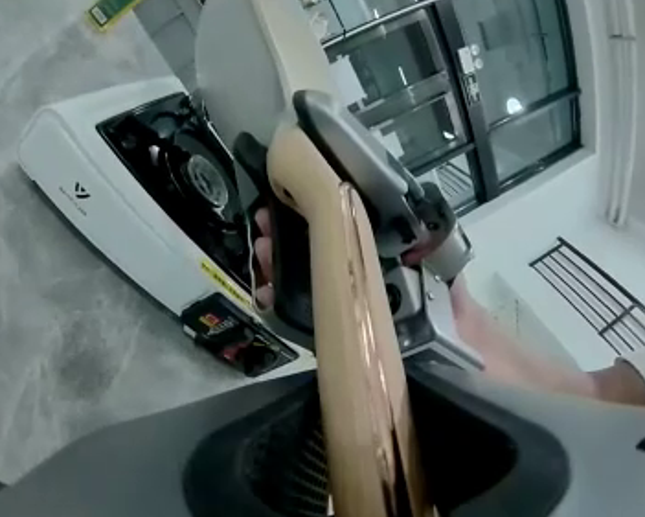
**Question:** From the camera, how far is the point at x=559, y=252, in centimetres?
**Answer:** 323.2 cm

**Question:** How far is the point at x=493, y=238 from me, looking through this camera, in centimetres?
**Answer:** 320.6 cm

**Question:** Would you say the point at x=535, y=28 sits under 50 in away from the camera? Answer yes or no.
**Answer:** no

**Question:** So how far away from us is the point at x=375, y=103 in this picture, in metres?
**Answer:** 2.516 m

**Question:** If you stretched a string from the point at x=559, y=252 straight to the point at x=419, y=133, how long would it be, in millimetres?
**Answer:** 2871 mm

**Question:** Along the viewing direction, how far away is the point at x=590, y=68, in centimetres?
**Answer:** 193.2 cm

